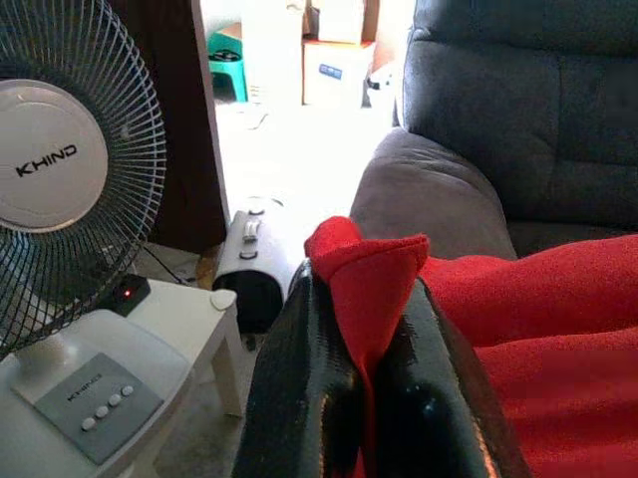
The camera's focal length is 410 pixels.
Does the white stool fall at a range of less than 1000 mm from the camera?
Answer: yes
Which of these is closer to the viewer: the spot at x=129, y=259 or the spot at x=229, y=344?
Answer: the spot at x=129, y=259
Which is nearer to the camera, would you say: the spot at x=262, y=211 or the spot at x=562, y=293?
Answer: the spot at x=562, y=293
